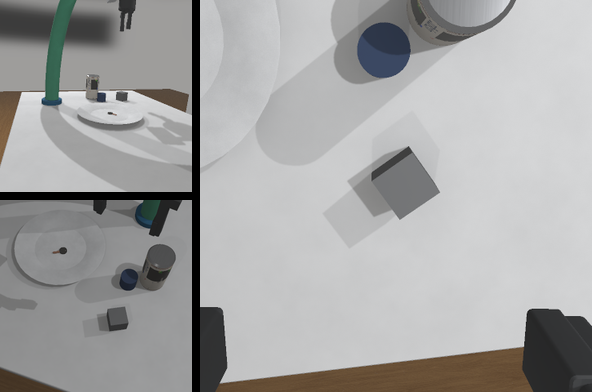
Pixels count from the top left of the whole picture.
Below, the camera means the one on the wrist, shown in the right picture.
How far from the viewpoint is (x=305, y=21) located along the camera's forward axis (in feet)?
1.408

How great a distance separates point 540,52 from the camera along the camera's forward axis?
1.459ft

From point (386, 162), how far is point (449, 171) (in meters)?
0.061

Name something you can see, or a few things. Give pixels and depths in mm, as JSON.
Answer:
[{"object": "cylinder", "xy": [383, 50], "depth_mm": 400}, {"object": "cube", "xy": [404, 183], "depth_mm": 423}]

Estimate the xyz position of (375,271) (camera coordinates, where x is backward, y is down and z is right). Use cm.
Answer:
(-48.6, 7.5, -2.1)

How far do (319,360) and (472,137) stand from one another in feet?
0.903

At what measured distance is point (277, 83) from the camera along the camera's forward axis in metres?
0.440

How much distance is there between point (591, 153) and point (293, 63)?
287 millimetres

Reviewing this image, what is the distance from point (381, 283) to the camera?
48.9cm

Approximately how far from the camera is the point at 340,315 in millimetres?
496

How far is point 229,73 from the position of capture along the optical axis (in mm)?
429

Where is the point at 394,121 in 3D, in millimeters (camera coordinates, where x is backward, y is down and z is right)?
(-453, -69, -1)

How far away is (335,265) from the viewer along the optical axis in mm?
483

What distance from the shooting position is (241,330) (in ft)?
1.624

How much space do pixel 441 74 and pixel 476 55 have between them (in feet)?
0.114
